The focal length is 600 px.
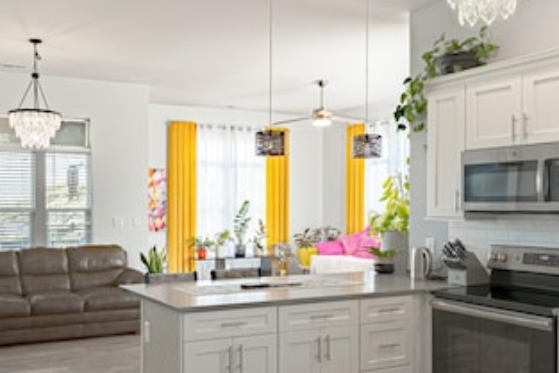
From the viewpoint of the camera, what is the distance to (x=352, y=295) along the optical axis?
3813 millimetres

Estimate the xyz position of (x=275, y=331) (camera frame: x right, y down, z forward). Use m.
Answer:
(-0.03, 0.84, 3.47)

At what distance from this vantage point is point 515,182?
3982 mm

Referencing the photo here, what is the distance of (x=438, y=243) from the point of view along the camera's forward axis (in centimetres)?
494

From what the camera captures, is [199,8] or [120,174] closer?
[199,8]

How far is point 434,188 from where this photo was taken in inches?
179

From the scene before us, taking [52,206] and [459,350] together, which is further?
[52,206]

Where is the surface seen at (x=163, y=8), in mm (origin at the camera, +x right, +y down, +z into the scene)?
(-971, -1462, 4969)

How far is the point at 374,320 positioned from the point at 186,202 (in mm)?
6032

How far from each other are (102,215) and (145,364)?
4.50 m

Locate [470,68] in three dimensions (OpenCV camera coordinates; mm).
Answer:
(1233, -770, 4420)

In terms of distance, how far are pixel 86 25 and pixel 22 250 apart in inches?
116

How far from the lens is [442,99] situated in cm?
451

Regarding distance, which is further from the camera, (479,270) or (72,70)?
(72,70)

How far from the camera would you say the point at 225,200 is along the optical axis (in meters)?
10.2

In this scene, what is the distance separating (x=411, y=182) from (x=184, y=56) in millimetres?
2885

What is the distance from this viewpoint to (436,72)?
15.4ft

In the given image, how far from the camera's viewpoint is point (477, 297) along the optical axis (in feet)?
12.6

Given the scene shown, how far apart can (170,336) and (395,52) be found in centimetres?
464

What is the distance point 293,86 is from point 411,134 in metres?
3.60

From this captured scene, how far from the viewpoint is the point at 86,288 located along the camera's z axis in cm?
667

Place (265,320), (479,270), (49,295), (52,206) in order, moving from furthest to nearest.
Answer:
(52,206), (49,295), (479,270), (265,320)

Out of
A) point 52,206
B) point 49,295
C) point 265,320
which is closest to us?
point 265,320
